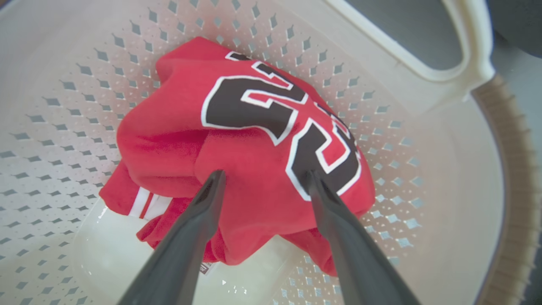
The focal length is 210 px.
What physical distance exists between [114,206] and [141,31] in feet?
0.558

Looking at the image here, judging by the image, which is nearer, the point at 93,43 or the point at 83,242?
the point at 93,43

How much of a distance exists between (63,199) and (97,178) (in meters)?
0.034

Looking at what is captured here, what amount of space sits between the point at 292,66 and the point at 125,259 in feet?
0.848

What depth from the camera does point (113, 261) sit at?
0.708 feet

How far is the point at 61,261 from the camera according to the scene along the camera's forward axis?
0.187m

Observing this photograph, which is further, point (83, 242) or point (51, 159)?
point (83, 242)

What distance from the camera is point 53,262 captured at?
0.594 ft

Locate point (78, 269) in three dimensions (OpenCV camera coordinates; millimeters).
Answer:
(-193, 108, 194)

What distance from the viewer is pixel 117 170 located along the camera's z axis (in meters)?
0.211

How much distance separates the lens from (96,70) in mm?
139

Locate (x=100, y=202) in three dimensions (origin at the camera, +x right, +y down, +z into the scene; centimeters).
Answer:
(-19.2, 4.6, 22.4)

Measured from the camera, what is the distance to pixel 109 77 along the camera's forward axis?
150 millimetres

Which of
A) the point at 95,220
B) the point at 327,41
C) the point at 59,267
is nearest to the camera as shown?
the point at 327,41

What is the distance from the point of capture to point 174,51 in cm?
15.9

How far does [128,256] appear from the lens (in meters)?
0.220

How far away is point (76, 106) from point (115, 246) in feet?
0.514

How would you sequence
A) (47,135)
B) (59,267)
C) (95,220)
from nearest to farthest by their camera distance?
(47,135)
(59,267)
(95,220)

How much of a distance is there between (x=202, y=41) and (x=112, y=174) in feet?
0.578

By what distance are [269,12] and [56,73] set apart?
13.7 centimetres

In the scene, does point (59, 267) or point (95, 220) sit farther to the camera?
point (95, 220)

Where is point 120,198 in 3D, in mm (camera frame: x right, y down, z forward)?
(-157, 38, 209)

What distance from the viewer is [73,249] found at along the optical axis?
0.201 metres
